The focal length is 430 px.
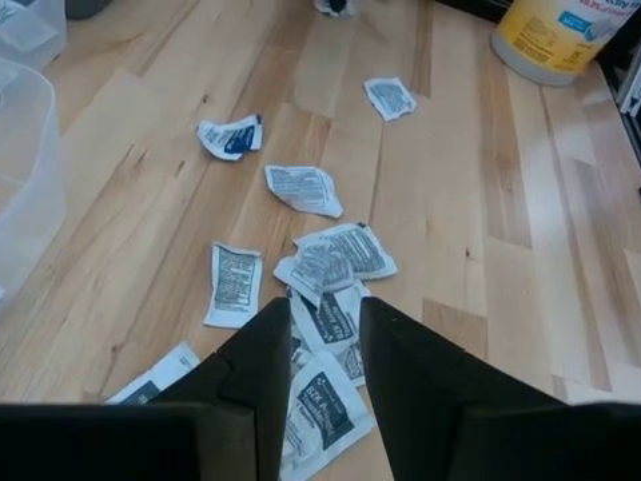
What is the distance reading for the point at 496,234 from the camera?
13.32 inches

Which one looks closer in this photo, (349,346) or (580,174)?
(349,346)

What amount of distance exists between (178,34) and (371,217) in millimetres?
238

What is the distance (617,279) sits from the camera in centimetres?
34.7

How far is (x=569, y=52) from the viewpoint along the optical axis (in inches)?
18.38

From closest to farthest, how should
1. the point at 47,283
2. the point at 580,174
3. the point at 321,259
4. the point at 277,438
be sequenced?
the point at 277,438 → the point at 47,283 → the point at 321,259 → the point at 580,174

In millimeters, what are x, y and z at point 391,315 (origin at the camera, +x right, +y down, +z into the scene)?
(15, 16, 94)

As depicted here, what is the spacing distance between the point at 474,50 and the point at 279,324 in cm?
51.1

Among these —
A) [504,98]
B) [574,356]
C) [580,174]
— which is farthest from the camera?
[504,98]

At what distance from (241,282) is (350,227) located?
8.8cm

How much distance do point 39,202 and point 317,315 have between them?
0.17 meters

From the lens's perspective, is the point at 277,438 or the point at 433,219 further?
the point at 433,219

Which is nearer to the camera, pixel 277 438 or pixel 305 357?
pixel 277 438

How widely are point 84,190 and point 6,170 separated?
4.8 cm

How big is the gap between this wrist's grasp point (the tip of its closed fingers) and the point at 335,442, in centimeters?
12.8

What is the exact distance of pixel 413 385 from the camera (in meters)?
0.07

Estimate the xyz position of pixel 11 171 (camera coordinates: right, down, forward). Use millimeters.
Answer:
(-188, -42, 248)

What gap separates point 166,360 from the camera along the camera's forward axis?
0.21 metres

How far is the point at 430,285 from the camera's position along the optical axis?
292 mm

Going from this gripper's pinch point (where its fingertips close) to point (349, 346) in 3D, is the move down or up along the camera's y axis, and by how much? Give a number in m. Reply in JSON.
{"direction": "down", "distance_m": 0.038}

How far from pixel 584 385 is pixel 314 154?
237 millimetres

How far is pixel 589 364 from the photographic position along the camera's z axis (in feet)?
0.96

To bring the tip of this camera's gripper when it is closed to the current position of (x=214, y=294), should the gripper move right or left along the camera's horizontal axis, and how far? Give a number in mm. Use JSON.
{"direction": "left", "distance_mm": 62}

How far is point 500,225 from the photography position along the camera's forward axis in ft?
1.13

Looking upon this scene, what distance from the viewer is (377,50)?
0.45 metres

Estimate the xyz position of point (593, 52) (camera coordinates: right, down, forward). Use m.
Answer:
(0.286, -0.198, 0.475)

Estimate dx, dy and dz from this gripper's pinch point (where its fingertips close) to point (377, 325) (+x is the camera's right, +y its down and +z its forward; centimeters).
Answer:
(1.0, -0.2, -1.9)
